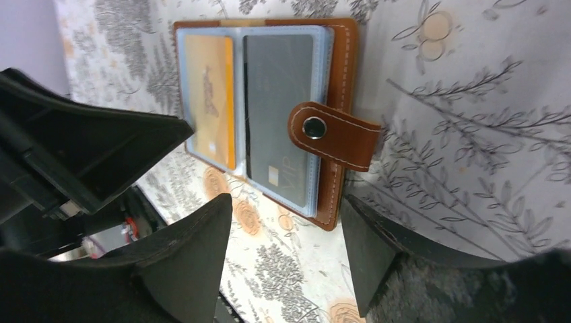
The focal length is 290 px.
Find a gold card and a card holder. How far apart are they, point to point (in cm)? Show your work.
Gold card: at (209, 55), depth: about 18.1 cm
Card holder: at (332, 137), depth: about 12.0 cm
Offset in the image plane: about 8.9 cm
Depth offset = 18.1 - 12.0 = 6.1 cm
Total distance = sqrt(offset in the image plane^2 + depth offset^2) = sqrt(8.9^2 + 6.1^2) = 10.8 cm
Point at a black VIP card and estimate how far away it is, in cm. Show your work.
Pixel: (278, 54)
Opposite edges: (278, 35), (283, 198)
Size in the image = sqrt((283 - 278)^2 + (198 - 35)^2) = 163 px
True size: about 8.5 cm
Distance from the camera = focal length * true size / size in the image = 290 * 8.5 / 163 = 15.1 cm
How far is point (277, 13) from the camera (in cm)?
15.3
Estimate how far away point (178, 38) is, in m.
0.203
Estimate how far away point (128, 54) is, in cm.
30.4
